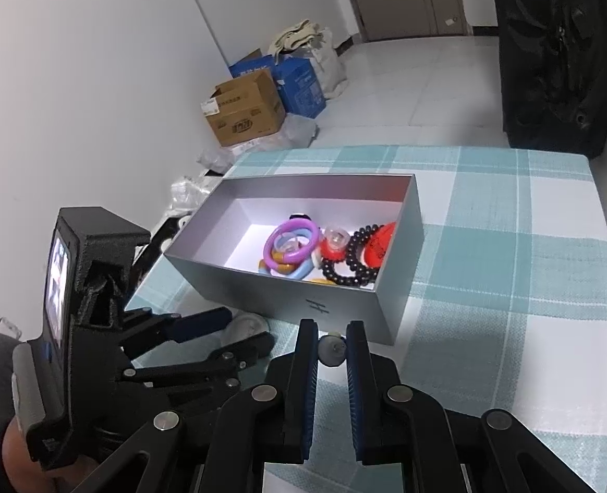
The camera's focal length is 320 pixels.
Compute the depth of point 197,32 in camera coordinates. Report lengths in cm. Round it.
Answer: 109 centimeters.
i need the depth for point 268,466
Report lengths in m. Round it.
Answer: 0.17 meters.
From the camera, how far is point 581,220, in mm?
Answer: 186 millimeters.
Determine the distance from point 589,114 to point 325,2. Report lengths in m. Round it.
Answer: 2.24 meters.
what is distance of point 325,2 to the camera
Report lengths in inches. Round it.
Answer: 72 inches.
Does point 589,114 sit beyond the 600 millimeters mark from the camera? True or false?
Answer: False.
